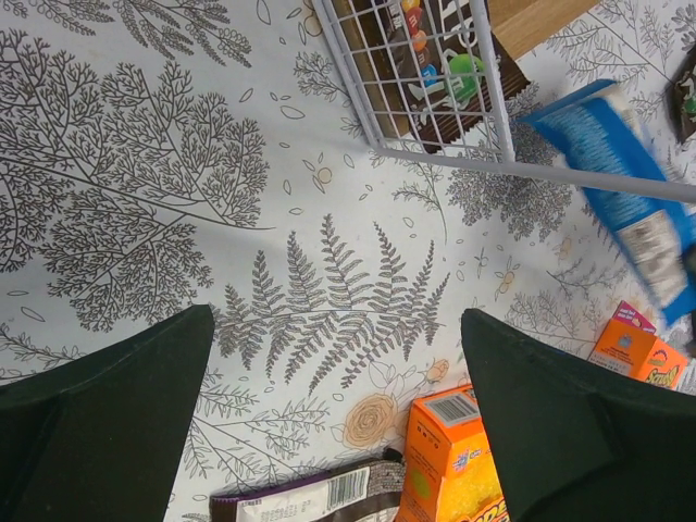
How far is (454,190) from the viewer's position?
0.242 metres

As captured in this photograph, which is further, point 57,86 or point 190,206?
point 190,206

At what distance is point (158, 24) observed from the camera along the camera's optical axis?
0.489 ft

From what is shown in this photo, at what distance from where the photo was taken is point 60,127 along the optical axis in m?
0.145

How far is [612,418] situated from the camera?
0.219 feet

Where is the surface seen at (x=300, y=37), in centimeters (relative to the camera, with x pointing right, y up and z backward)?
(-1.6, 9.3, -17.4)

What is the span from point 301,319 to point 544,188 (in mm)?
184

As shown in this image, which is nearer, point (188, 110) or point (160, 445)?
point (160, 445)

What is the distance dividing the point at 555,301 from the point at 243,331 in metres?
0.250

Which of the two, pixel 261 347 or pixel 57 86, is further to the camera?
pixel 261 347

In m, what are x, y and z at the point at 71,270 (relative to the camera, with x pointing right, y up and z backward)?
(-0.102, -0.002, -0.160)

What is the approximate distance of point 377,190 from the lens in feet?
0.711

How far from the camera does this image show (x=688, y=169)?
37.1 cm

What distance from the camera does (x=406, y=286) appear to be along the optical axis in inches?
9.75

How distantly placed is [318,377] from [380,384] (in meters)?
0.047

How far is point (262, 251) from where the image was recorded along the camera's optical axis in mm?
197

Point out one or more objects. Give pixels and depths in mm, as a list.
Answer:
- brown pack [315, 500]: 247 mm
- orange bag [457, 457]: 257 mm

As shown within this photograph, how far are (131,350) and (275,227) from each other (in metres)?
0.105
